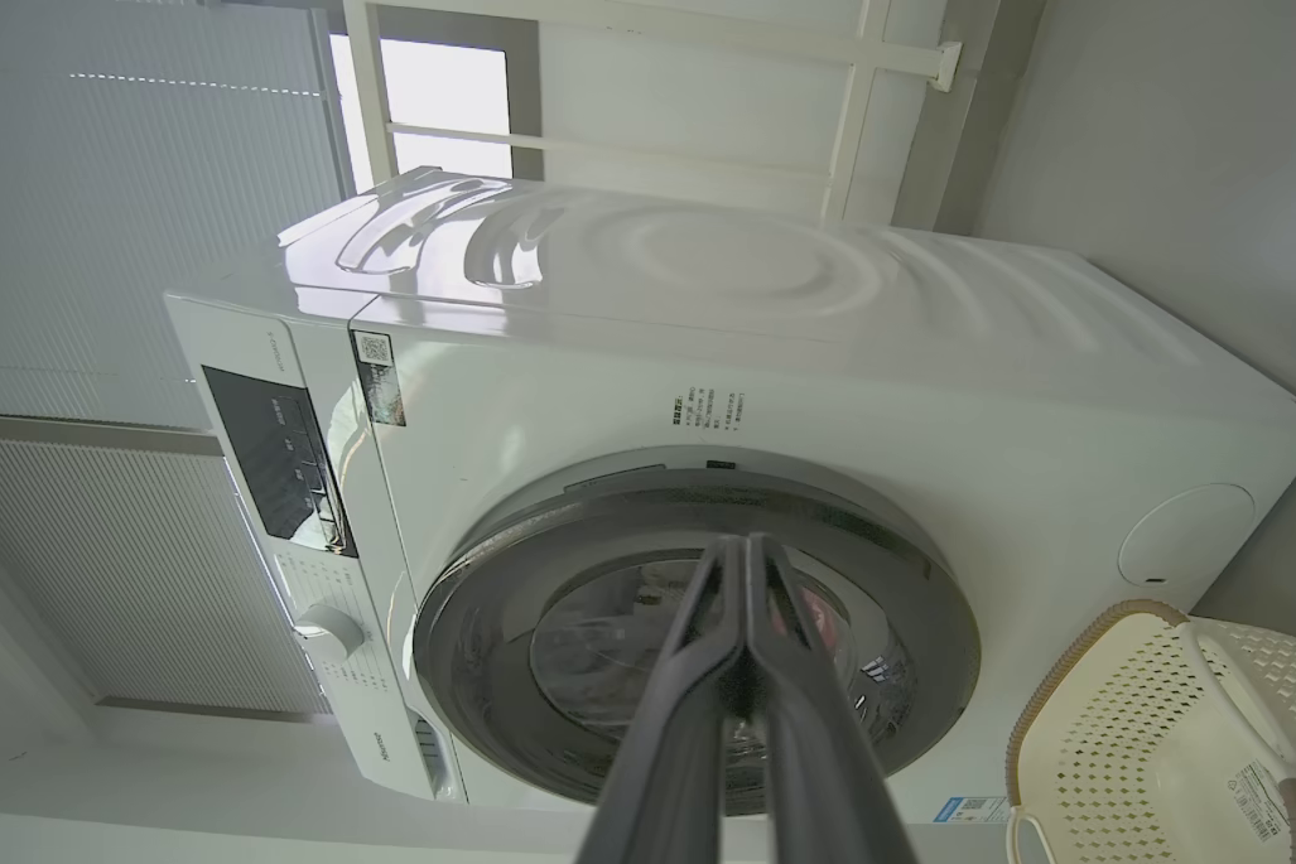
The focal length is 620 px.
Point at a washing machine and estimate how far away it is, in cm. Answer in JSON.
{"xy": [543, 380], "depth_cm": 40.7}
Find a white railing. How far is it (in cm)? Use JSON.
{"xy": [862, 52], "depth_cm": 99.5}
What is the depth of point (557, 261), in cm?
51.9
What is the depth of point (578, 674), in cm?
59.0
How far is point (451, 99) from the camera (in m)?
1.042
